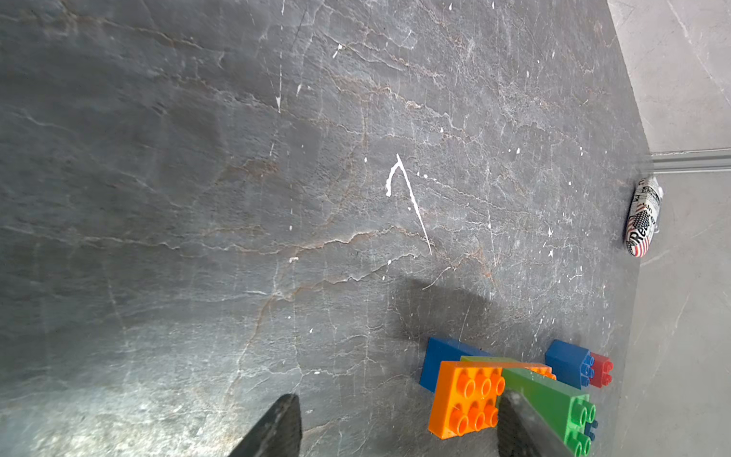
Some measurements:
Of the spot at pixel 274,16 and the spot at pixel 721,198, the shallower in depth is the spot at pixel 274,16.
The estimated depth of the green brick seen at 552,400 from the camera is 158 mm.
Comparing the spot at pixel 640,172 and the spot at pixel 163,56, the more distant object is the spot at pixel 640,172.
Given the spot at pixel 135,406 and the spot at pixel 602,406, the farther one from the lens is the spot at pixel 602,406.
